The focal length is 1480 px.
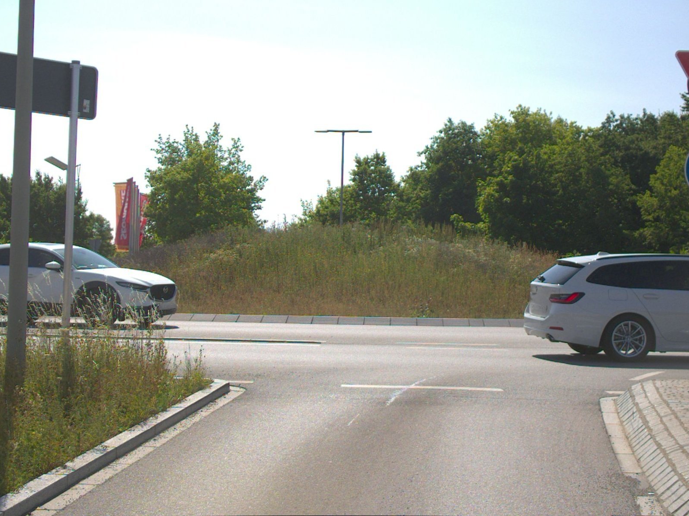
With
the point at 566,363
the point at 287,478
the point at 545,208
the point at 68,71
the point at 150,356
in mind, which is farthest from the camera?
the point at 545,208

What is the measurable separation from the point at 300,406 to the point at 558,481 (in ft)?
13.5

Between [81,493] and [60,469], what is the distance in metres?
0.38

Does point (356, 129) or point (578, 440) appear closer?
point (578, 440)

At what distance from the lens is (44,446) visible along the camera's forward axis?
29.3 ft

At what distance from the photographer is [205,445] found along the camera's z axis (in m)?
10.5

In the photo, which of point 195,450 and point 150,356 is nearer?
point 195,450

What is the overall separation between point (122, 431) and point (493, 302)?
24701 millimetres

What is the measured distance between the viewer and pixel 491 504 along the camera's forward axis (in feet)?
28.0

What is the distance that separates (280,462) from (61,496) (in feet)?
6.22

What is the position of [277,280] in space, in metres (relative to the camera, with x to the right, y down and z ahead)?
(-1.72, 0.56, 37.72)

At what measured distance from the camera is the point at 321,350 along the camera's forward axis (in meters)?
20.4

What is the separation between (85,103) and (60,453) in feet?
18.2

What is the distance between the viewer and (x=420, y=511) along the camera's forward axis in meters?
8.19

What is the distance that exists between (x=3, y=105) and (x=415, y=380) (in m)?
5.24

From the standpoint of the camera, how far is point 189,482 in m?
8.99

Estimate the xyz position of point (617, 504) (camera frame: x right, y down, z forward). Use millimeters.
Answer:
(1579, 1417, 8575)

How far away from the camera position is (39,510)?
310 inches

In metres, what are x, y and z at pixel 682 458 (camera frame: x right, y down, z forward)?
(2.19, 1.29, 9.58)

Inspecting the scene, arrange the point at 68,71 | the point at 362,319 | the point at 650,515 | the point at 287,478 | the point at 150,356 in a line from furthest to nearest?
the point at 362,319
the point at 68,71
the point at 150,356
the point at 287,478
the point at 650,515

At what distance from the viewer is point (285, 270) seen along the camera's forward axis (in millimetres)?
38474

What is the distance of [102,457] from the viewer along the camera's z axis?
31.0 feet
